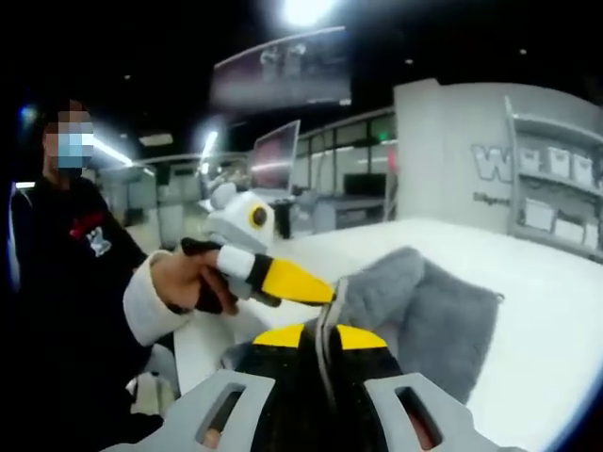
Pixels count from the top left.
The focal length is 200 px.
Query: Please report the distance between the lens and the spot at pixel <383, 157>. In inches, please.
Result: Looks like 131.2 inches.
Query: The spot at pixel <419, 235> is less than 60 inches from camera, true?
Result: Yes
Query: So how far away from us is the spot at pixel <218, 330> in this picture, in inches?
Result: Roughly 8.2 inches from the viewpoint.
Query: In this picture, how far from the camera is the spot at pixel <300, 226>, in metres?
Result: About 2.574 metres.
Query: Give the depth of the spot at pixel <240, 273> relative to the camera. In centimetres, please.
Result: It's about 15.3 centimetres away.
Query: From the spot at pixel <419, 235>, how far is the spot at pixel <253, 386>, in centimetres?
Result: About 75.6 centimetres apart.
